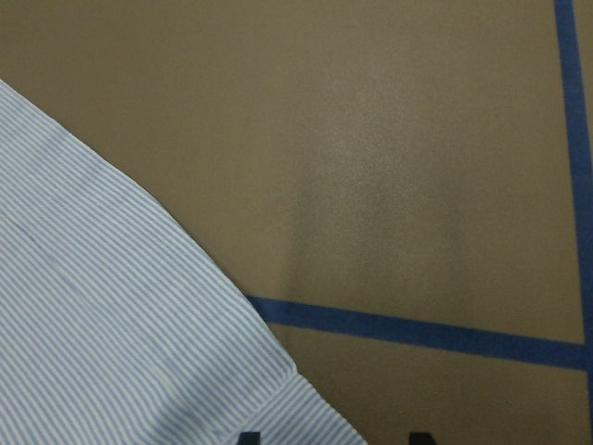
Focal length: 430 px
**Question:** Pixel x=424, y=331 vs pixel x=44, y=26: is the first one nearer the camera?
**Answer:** Yep.

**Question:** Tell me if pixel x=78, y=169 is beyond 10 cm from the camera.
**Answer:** Yep.

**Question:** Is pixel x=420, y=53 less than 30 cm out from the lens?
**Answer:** Yep.

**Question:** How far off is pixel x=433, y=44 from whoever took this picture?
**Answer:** The z-distance from the camera to pixel x=433, y=44 is 23 cm.

